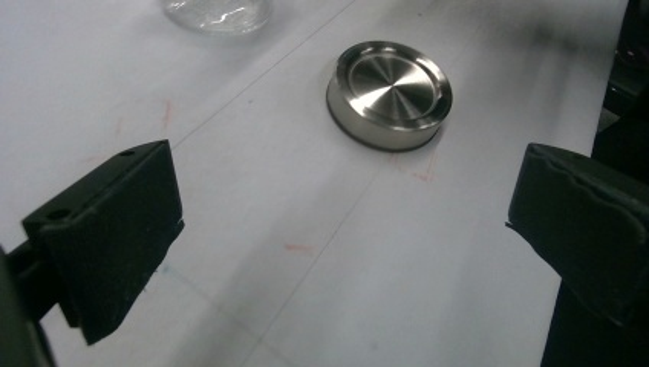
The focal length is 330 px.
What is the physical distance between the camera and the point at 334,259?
15.6 cm

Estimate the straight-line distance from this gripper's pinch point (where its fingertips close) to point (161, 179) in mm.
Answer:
53

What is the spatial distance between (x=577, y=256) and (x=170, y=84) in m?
0.199

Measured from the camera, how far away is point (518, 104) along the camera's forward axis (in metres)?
0.233

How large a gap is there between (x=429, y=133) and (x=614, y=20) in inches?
11.26

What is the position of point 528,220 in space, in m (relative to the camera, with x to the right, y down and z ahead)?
(0.049, 0.009, 0.080)

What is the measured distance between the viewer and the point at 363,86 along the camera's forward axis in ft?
0.618

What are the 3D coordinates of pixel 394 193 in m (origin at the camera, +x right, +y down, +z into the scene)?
(0.037, 0.005, 0.179)

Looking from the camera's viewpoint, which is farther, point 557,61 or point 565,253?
point 557,61

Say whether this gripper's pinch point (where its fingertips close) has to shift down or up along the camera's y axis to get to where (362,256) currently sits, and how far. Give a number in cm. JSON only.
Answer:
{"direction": "down", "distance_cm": 3.9}

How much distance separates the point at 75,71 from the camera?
183 mm

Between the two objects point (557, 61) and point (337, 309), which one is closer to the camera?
point (337, 309)

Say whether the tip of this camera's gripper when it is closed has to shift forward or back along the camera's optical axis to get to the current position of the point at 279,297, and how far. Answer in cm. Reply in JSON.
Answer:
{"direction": "forward", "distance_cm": 3.5}

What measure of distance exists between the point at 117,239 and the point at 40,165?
13.2 cm

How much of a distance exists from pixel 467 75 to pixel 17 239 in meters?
0.271

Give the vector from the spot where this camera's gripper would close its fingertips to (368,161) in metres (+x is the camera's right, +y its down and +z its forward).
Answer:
(0.020, -0.008, 0.079)

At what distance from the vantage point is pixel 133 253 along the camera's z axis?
6.7 centimetres

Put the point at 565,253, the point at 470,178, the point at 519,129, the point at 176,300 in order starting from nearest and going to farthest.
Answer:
1. the point at 565,253
2. the point at 176,300
3. the point at 470,178
4. the point at 519,129

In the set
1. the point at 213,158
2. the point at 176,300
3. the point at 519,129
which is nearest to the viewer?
the point at 176,300

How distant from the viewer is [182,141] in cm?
17.2

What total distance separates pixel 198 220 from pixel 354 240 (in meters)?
0.074

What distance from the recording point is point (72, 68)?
0.603 feet

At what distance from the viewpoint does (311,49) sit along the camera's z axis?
0.733 feet

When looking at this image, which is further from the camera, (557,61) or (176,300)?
(557,61)

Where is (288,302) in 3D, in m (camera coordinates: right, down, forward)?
(-0.016, 0.051, 0.143)

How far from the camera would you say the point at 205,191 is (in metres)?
0.161

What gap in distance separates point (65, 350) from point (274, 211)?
9.4 cm
